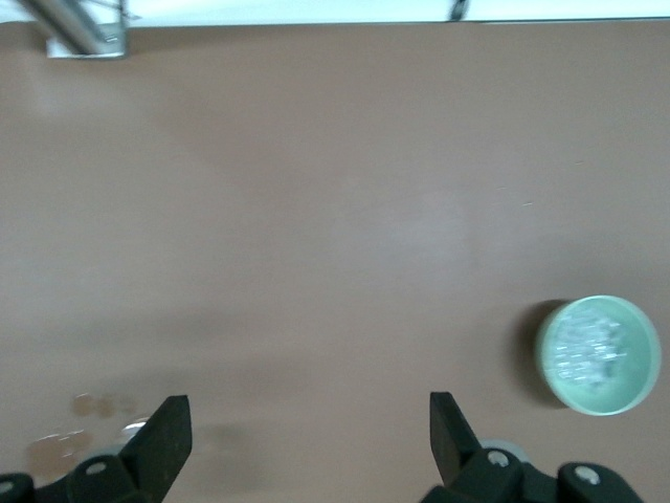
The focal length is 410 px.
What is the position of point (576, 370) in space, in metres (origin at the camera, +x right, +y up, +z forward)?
(0.287, -0.141, 0.483)

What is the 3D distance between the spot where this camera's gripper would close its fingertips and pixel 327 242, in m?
0.336

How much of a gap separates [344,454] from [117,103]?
499mm

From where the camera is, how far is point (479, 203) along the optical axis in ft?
1.671

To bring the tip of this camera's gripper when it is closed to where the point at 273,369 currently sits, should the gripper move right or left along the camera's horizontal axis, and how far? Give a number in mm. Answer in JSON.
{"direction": "left", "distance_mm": 64}

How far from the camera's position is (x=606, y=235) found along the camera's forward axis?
20.49 inches

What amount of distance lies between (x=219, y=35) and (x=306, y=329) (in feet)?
1.230

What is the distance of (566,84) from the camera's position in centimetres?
52.7

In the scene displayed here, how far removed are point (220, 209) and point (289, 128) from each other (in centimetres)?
12.9

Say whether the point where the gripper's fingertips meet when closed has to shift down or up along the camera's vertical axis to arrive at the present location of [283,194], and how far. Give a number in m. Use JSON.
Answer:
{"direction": "up", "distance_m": 0.131}

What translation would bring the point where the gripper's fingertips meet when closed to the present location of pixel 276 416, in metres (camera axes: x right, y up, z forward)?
(-0.061, -0.133, 0.312)

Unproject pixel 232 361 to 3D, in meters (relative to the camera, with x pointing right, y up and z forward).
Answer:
(-0.123, -0.127, 0.475)

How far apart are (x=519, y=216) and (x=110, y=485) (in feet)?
1.692

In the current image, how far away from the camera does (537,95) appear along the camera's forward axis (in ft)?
1.715

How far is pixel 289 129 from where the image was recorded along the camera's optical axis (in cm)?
49.5

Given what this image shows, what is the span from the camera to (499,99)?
1.701ft

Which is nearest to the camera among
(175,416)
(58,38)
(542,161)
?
(175,416)

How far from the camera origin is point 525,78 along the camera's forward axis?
1.715 ft

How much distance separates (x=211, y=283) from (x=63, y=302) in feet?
0.558

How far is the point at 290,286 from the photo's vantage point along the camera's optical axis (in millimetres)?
485

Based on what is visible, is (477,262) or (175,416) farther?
(477,262)

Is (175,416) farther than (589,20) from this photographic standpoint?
No

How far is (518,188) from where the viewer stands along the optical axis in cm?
51.4

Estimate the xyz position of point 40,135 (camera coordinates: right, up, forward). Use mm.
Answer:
(-349, 138, 471)

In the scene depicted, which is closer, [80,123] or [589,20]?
[80,123]

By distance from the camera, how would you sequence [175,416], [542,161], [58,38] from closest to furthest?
[175,416]
[58,38]
[542,161]

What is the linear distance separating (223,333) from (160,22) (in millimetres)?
383
